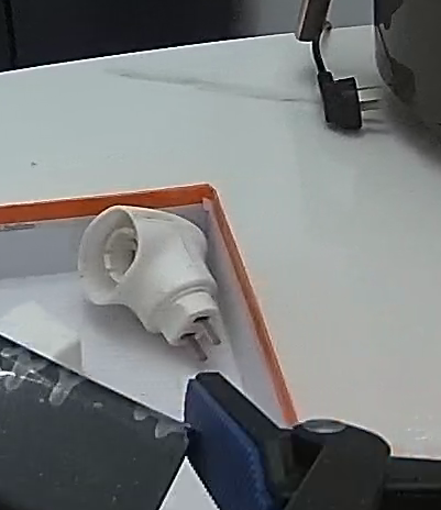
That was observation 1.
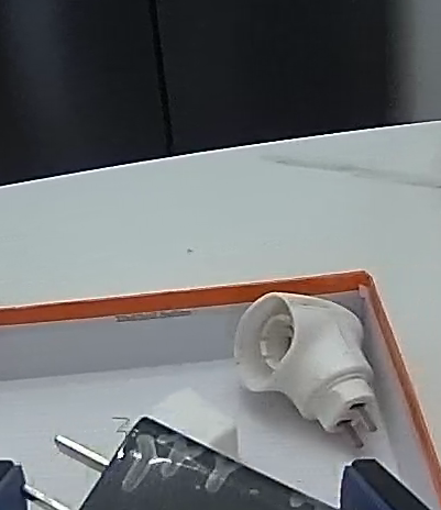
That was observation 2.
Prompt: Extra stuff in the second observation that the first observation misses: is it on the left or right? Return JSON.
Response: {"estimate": "left"}

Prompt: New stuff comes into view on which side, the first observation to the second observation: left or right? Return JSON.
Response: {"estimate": "left"}

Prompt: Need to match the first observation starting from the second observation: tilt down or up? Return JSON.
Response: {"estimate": "down"}

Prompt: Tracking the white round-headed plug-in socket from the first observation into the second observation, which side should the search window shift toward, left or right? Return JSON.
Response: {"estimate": "right"}

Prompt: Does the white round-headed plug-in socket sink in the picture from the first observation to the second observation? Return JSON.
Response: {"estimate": "yes"}

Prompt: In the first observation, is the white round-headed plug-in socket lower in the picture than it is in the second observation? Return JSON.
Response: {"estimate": "no"}

